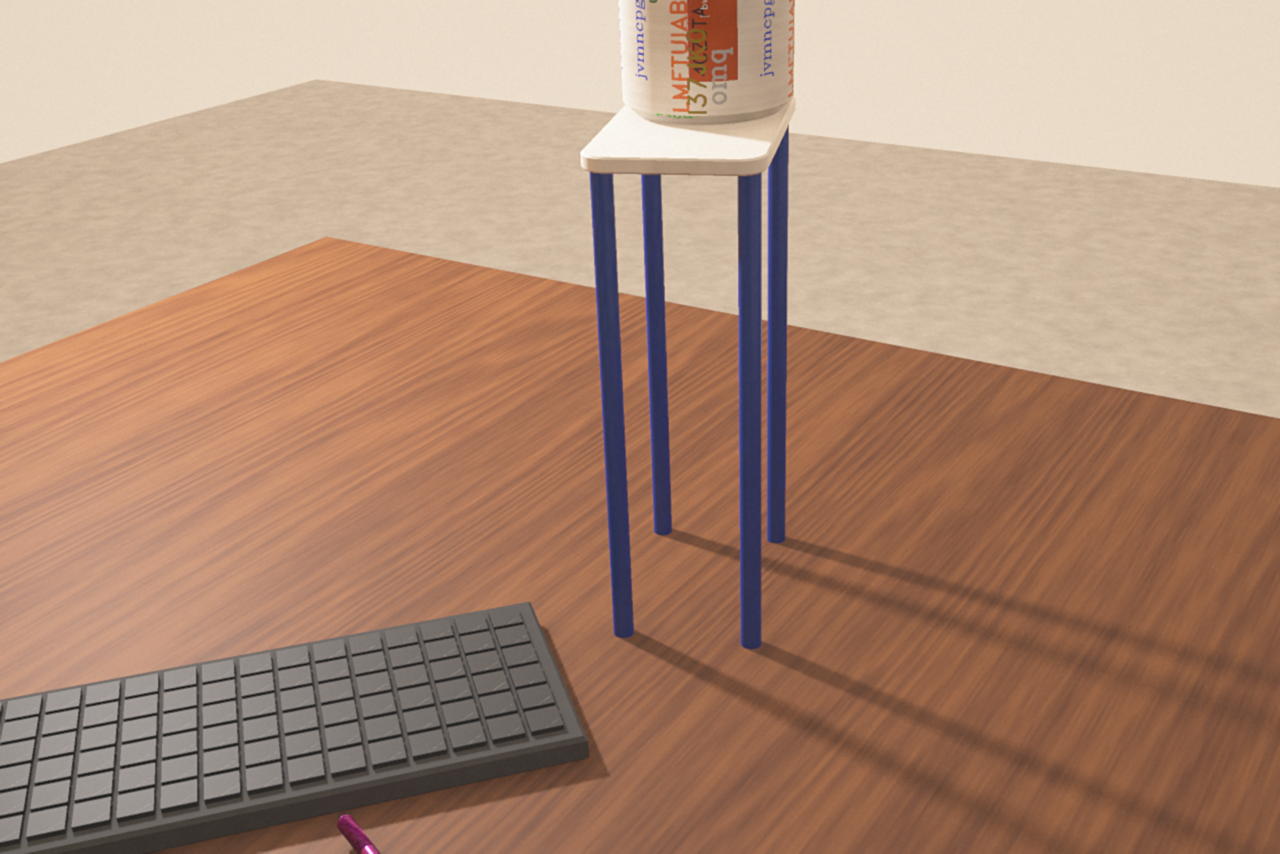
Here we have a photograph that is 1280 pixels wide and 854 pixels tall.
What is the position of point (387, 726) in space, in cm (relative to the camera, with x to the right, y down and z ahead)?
(-12.3, 14.5, 68.0)

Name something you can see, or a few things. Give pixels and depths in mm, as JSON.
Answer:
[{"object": "keyboard", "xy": [282, 735], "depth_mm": 681}]

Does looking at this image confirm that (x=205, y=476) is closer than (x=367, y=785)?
No

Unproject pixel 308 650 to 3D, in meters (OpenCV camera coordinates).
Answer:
(-0.177, 0.119, 0.747)

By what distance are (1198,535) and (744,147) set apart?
40.0cm

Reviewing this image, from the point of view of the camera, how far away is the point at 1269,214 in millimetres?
4089

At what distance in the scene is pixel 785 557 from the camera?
843 millimetres

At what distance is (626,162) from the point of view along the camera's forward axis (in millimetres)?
645

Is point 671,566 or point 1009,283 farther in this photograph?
point 1009,283

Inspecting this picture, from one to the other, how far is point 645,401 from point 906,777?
45.4cm

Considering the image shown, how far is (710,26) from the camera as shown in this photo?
669mm

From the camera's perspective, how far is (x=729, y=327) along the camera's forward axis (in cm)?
118.6

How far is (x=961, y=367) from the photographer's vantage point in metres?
1.092

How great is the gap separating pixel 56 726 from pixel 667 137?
416 mm

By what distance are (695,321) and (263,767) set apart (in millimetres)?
641

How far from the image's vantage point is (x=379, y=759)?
65.7cm

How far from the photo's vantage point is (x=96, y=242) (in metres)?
4.261

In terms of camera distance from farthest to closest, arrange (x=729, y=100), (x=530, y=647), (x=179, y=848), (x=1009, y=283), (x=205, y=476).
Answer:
1. (x=1009, y=283)
2. (x=205, y=476)
3. (x=530, y=647)
4. (x=729, y=100)
5. (x=179, y=848)
